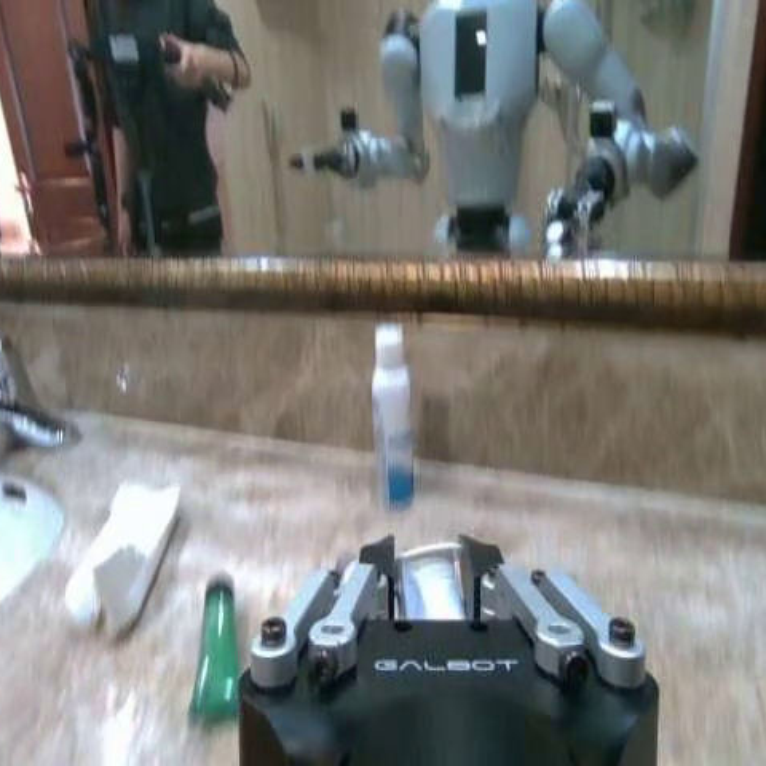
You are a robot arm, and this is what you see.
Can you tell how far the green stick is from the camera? around 382mm
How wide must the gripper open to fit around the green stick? around 28mm
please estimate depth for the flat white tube around 424mm
